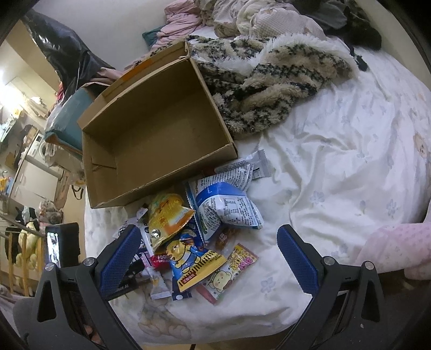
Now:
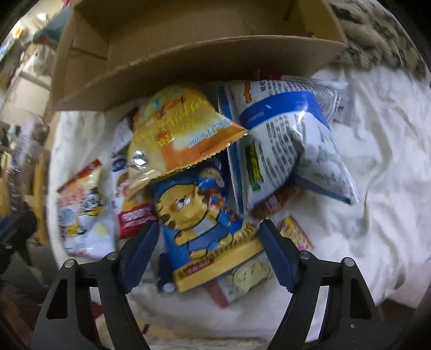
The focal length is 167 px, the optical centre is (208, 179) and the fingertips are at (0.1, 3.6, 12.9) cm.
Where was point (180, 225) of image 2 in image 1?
[176, 258]
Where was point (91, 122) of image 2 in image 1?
[116, 213]
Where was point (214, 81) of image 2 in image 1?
[183, 180]
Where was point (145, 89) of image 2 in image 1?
[148, 193]
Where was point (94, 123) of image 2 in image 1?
[118, 214]
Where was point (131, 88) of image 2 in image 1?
[140, 194]
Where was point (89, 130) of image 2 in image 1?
[116, 219]
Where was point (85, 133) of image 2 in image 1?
[113, 220]
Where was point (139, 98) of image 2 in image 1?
[146, 196]
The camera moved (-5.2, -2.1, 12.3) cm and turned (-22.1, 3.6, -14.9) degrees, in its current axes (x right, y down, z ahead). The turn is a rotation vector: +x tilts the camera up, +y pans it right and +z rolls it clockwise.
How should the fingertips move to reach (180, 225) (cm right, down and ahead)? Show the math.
Same point in image 1: (176, 258)
Lens distortion: too large to triangulate
Estimated depth ≈ 10.7 cm
Right of the camera ≈ -1.9 cm
Down from the camera ≈ 3.1 cm
Offset = (right, down, depth) - fingertips = (-1.9, 3.1, 10.7) - (0.1, 3.6, 12.9) = (-2.0, -0.5, -2.2) cm
Between the fingers? maybe
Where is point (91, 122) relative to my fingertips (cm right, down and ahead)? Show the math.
Same point in image 1: (116, 213)
Lens distortion: too large to triangulate
Estimated depth ≈ 19.8 cm
Right of the camera ≈ -18.1 cm
Down from the camera ≈ -8.7 cm
Offset = (right, down, depth) - fingertips = (-18.1, -8.7, 19.8) - (0.1, 3.6, 12.9) = (-18.2, -12.3, 6.9) cm
Between the fingers? no
